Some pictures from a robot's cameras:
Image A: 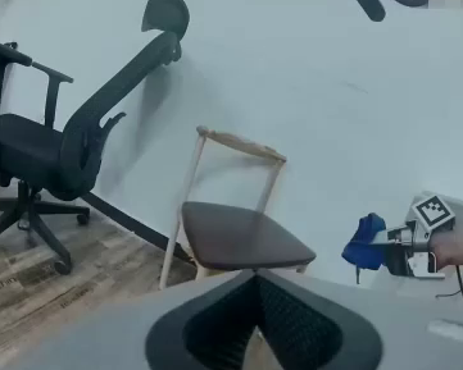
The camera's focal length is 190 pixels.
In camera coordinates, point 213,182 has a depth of 0.897 metres.
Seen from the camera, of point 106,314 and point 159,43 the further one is point 159,43.
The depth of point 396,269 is 0.302 metres.
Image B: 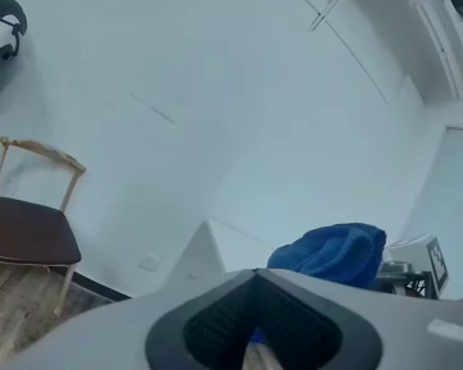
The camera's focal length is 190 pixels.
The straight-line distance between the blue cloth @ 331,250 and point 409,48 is 2.305 metres.
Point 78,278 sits 0.926 metres from the camera.
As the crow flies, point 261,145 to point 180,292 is 0.981 metres.
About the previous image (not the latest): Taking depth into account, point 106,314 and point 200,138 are 0.587 metres apart.
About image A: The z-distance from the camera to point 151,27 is 0.646 metres.
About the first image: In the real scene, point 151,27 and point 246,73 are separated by 0.458 metres, point to point.
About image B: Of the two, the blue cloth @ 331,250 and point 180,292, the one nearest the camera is point 180,292.
